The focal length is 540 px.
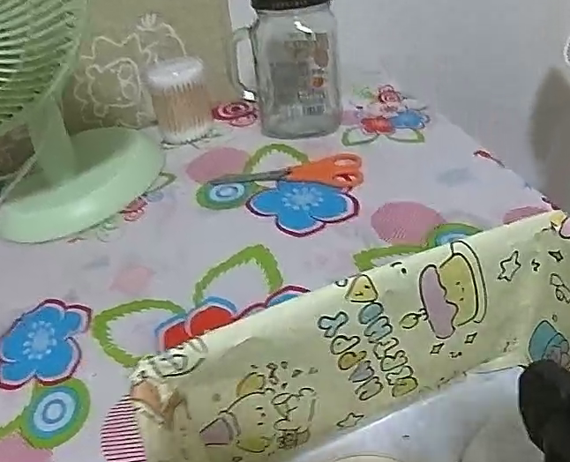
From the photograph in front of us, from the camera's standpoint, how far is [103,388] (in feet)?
0.979

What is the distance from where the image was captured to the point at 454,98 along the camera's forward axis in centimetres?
70.7

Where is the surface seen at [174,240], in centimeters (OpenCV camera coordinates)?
(-8.4, 0.5, 40.6)

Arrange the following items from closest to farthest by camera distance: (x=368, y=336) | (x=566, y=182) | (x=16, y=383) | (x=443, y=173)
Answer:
(x=368, y=336)
(x=16, y=383)
(x=443, y=173)
(x=566, y=182)

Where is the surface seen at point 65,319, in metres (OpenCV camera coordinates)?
(-0.153, 0.055, 0.352)

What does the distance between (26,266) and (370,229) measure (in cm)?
27.6

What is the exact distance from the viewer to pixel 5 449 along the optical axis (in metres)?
0.270

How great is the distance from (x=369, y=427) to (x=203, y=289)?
160 mm

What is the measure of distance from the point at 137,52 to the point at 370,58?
274 mm

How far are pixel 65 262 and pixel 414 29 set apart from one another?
0.486m

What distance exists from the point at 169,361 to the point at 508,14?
0.679 metres

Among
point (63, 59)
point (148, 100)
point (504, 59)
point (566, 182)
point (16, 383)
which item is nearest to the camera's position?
point (16, 383)

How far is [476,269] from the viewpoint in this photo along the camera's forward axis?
0.214 m

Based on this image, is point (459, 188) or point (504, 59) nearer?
point (459, 188)

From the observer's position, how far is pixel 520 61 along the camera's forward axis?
2.308 feet

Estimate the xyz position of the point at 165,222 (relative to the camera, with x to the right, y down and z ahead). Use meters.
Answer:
(-0.095, -0.009, 0.426)

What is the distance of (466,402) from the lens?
0.809 ft

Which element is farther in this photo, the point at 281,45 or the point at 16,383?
the point at 281,45

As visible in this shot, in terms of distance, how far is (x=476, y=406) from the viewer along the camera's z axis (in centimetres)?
24.4

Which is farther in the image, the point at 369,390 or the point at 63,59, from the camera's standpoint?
the point at 63,59

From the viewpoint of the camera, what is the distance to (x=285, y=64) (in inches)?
18.43

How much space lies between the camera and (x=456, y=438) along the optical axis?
23.3cm

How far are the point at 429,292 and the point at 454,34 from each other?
550 mm
